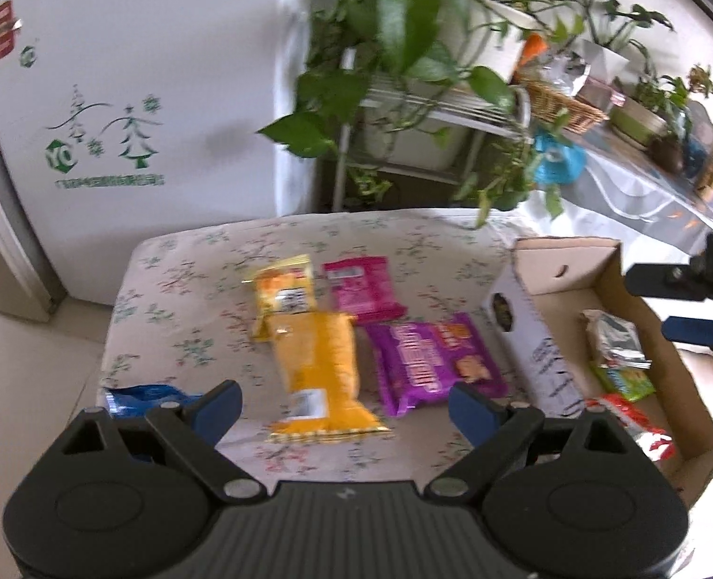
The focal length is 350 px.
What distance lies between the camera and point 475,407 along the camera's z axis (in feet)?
0.36

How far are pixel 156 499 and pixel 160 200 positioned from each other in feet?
1.46

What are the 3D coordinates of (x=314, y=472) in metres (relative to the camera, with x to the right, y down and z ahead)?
(-0.029, 0.128, 0.221)

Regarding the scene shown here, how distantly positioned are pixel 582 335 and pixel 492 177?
221 mm

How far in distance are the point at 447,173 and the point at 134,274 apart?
1.888 feet

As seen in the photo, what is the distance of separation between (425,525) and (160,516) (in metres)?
0.05

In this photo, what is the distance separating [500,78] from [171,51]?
0.34 metres

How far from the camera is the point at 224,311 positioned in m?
0.31

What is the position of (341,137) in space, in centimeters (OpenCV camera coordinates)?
(-2.5, -27.1, 58.5)

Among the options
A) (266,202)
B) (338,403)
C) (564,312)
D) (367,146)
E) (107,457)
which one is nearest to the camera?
(107,457)

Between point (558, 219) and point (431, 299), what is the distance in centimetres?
34.1

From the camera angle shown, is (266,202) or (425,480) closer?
(425,480)

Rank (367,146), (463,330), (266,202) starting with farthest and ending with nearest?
(367,146) → (266,202) → (463,330)

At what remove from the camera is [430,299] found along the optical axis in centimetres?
35.6

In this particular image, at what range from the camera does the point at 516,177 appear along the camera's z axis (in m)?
0.43

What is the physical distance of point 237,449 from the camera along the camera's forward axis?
225mm

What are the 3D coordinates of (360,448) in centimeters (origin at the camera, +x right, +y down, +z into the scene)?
(0.3, 11.6, 23.9)

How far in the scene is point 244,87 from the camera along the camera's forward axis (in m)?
0.30

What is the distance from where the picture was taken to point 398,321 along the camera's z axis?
1.083 ft

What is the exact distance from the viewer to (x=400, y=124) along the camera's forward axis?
0.34 metres

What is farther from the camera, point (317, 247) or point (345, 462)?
point (317, 247)

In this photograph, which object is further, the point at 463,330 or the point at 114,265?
the point at 114,265

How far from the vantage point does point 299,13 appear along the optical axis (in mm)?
287
